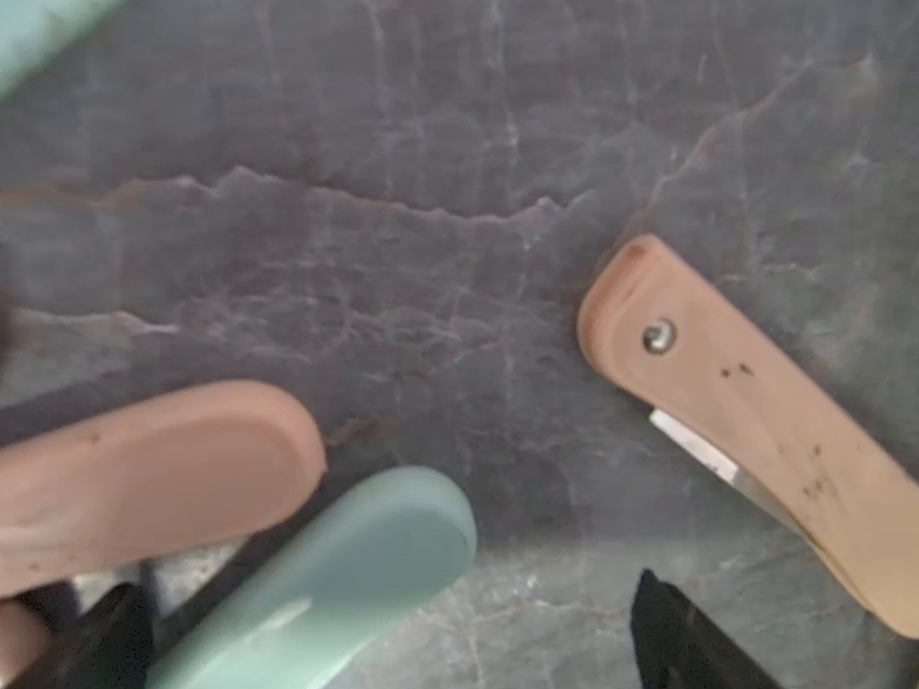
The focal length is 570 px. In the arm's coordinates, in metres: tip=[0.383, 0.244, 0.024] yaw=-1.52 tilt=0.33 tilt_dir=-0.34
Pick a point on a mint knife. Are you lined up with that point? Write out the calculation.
Mint knife: pixel (300, 593)
Spot straight below the gripper: (386, 619)
Gap right in the picture ≈ -0.015 m
Gap up in the picture ≈ 0.007 m
Picture right, in the arm's axes = (cos(yaw), sin(yaw)) = (cos(-1.52), sin(-1.52)) = (0.051, -0.999)
Picture up, in the arm's axes = (-sin(yaw), cos(yaw)) = (0.999, 0.051)
Move = gap right · picture right + gap up · picture up = -0.015 · (0.051, -0.999) + 0.007 · (0.999, 0.051) = (0.006, 0.015) m
Goal = tip + move = (0.383, 0.244) + (0.006, 0.015) = (0.389, 0.259) m
Distance to move = √(0.006² + 0.015²) = 0.016 m
Lined up (within 0.02 m)? 0.016 < 0.02, so yes
